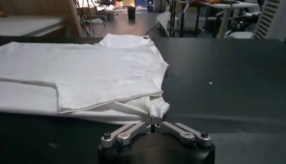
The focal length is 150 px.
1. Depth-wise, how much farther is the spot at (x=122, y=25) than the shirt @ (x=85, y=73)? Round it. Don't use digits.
Three hundred seventy-five centimetres.
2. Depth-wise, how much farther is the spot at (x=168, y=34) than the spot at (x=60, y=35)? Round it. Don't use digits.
One hundred eighty-five centimetres.
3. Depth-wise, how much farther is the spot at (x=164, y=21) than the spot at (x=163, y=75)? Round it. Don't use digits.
Two hundred seventy-two centimetres.
